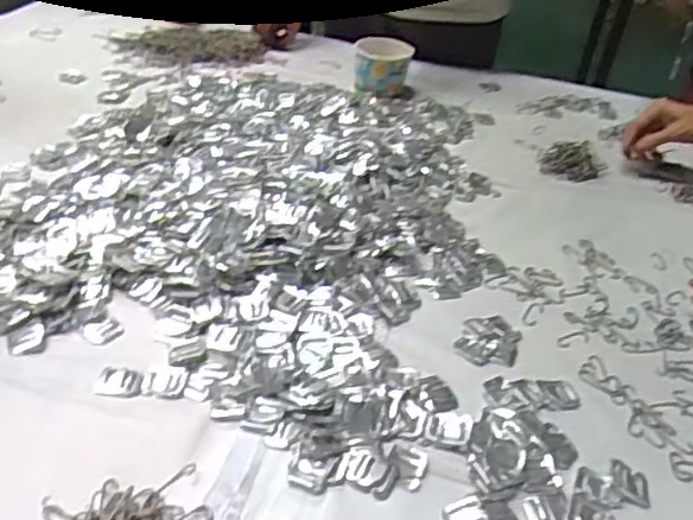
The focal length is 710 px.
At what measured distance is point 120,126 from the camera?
96.5 centimetres

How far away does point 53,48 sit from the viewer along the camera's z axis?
125.6cm

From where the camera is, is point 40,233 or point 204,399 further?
point 40,233

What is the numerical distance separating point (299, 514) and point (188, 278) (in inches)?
10.69

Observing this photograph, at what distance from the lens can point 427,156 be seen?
1.002 meters

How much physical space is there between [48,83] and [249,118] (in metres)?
0.350

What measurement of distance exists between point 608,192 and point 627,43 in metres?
1.216

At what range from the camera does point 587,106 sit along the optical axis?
4.093 ft

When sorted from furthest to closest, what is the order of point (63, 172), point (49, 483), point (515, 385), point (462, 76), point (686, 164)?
point (462, 76)
point (686, 164)
point (63, 172)
point (515, 385)
point (49, 483)

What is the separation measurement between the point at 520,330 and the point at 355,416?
0.228 meters

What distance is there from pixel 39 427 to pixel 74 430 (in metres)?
0.026

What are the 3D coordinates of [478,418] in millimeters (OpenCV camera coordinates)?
(112, 135, 606)

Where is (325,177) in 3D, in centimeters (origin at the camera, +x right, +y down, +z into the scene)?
(-2.4, -9.7, 83.3)

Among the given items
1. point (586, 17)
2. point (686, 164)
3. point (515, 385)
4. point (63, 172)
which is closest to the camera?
point (515, 385)

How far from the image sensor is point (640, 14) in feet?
6.300

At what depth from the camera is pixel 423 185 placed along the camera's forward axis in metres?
0.928

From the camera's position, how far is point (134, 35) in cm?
132.7

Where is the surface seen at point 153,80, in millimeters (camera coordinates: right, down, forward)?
(-317, -295, 1160)

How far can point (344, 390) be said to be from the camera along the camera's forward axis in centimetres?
59.0

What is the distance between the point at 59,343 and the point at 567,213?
2.052 feet

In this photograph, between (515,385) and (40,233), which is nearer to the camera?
(515,385)

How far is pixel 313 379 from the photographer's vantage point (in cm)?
59.2

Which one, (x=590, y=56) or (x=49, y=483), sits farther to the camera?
(x=590, y=56)
